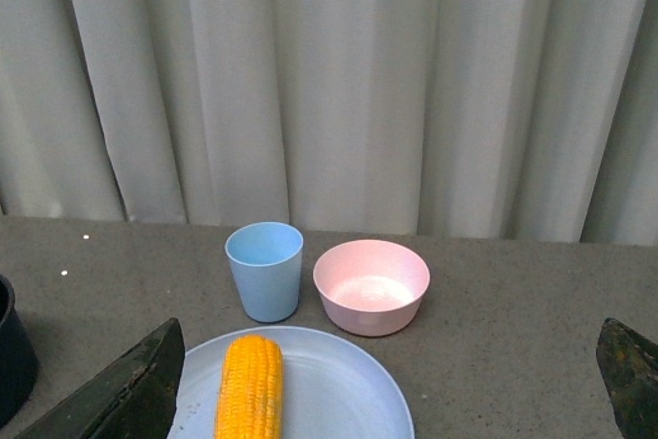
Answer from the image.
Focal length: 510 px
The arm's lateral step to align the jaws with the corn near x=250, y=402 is 8cm left.
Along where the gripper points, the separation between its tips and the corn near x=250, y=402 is 18cm.
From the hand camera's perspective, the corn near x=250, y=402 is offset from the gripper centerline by 24cm down.
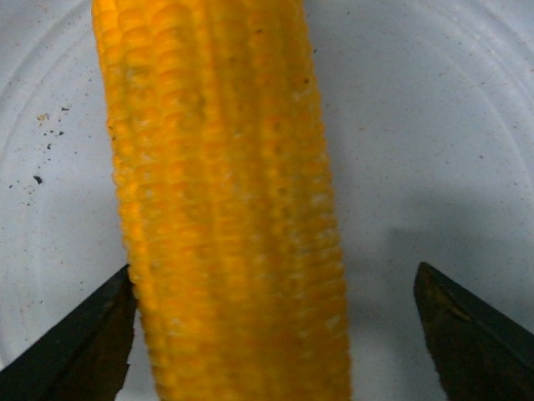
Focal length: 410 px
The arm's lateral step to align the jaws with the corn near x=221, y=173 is 1cm left.
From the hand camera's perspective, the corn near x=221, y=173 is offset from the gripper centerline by 3cm up.
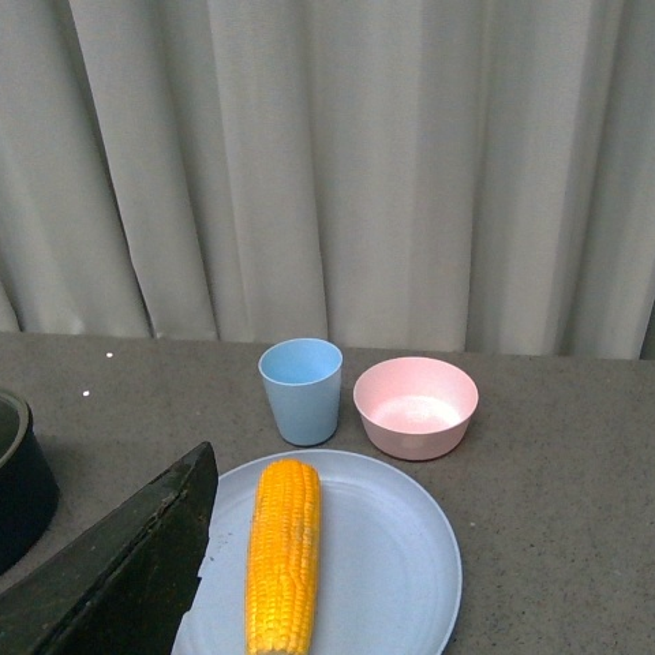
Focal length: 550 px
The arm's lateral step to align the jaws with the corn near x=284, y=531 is 8cm left.
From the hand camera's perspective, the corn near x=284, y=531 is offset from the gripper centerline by 24cm down.
